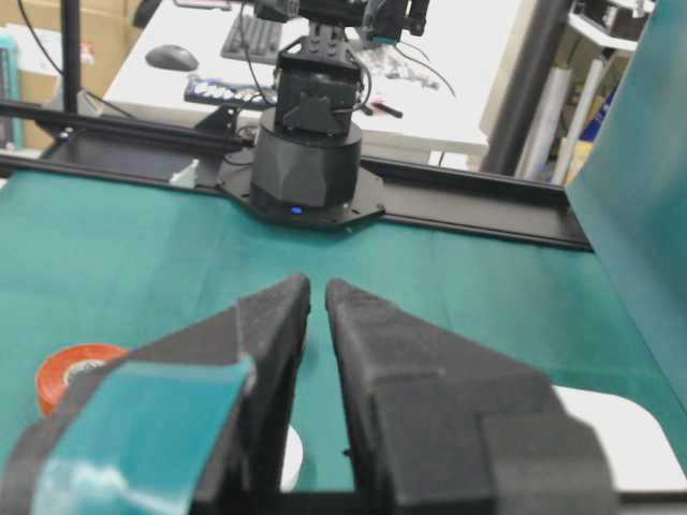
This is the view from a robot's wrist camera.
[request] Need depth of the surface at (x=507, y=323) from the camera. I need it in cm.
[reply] 69.4
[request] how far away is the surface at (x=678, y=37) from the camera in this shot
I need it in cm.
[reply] 71.8
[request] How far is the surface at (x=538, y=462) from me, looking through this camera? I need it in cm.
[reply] 7.8
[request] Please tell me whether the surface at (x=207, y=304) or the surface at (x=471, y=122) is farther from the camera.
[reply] surface at (x=471, y=122)
